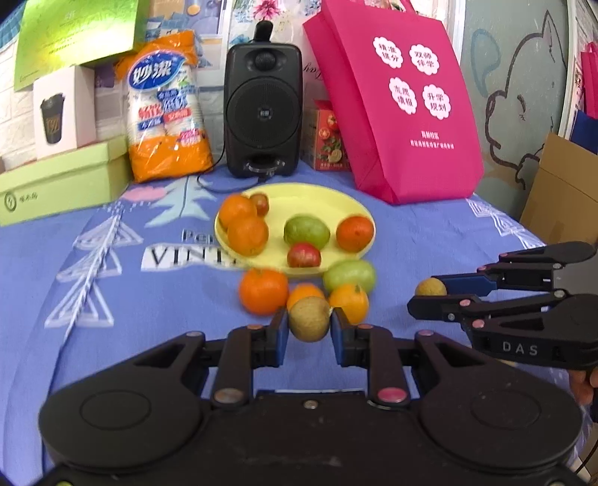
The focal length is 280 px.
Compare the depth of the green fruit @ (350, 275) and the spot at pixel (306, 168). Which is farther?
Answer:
The spot at pixel (306, 168).
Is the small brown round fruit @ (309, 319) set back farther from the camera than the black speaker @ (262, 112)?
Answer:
No.
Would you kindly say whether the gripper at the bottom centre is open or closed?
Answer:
Partly closed, around a small fruit
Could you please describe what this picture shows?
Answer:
A black gripper holds a small round brown fruit in front of a yellow plate of fruit on a blue tablecloth, with a black speaker, a bright pink bag and some packages behind it and a second gripper on the right.
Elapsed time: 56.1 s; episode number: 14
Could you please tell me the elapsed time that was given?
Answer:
56.1 s
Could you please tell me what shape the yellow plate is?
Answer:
Round
